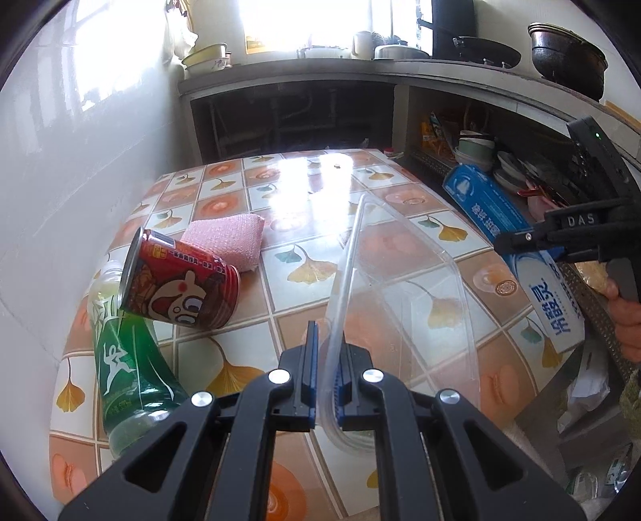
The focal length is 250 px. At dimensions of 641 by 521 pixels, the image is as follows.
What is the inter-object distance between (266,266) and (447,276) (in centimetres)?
19.2

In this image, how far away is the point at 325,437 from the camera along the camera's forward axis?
13.5 centimetres

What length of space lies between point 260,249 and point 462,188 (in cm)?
22.7

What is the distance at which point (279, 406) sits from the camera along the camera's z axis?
0.220ft

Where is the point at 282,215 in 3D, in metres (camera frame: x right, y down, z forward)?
(-0.054, -0.077, 0.337)

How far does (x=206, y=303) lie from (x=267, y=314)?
64 mm

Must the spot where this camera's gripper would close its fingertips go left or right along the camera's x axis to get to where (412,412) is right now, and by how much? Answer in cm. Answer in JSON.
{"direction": "right", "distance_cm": 2.6}

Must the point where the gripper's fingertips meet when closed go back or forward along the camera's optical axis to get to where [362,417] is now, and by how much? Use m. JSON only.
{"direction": "back", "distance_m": 0.066}

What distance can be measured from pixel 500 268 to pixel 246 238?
0.301 m

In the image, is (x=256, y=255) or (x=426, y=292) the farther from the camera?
(x=256, y=255)

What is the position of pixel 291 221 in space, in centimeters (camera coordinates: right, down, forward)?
(-3.9, -6.4, 32.2)

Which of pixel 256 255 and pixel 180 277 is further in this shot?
pixel 256 255

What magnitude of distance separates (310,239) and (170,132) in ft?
2.757

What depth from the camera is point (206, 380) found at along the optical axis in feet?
0.545

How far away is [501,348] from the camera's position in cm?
16.9

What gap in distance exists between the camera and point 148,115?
0.497m

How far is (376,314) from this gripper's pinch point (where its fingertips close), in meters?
0.086

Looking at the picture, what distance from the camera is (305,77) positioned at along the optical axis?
0.879m

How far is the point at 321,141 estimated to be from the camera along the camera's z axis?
1.369 metres

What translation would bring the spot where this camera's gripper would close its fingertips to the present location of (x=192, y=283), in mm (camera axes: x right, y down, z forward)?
(-87, -26, 22)

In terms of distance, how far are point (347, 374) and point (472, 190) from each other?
0.660 feet

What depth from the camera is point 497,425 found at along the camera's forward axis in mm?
126

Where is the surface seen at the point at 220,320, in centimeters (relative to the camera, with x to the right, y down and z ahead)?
(-7.8, 3.9, 17.9)

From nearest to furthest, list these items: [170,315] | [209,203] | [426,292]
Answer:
[170,315]
[426,292]
[209,203]

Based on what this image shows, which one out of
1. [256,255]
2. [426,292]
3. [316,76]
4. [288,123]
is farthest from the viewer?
[288,123]

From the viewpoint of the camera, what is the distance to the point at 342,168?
46.1cm

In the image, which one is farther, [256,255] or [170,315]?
[256,255]
